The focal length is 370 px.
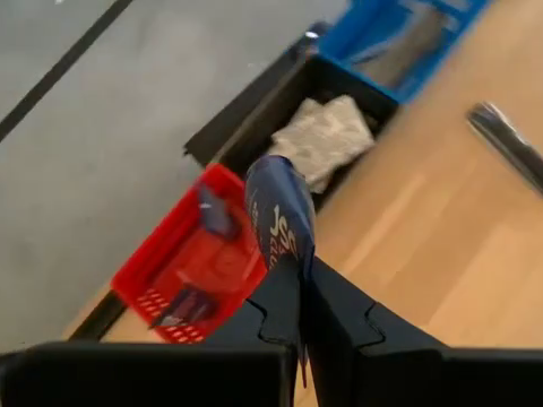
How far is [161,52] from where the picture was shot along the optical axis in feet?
4.89

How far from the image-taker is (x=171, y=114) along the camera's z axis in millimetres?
1398

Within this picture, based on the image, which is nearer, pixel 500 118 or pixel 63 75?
pixel 500 118

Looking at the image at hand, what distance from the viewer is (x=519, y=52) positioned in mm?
413

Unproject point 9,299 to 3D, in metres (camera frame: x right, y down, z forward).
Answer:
(-0.926, 0.338, 1.257)

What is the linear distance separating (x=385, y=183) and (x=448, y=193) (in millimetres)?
64

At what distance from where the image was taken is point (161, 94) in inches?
56.34

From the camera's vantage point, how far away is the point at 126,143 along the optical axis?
4.539 ft

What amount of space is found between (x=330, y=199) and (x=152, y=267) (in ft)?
0.65

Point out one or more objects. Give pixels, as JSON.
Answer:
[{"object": "dark navy mini tube", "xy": [281, 217]}]

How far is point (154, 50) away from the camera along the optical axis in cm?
149.7

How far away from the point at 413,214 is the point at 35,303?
1.34 metres

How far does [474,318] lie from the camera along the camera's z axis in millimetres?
343

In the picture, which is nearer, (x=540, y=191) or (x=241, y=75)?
(x=540, y=191)

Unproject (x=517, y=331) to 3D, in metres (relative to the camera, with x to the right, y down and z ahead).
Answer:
(0.225, 0.118, 0.336)

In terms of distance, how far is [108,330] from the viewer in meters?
0.38

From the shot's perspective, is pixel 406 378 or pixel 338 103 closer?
pixel 406 378

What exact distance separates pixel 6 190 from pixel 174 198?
27.29 inches
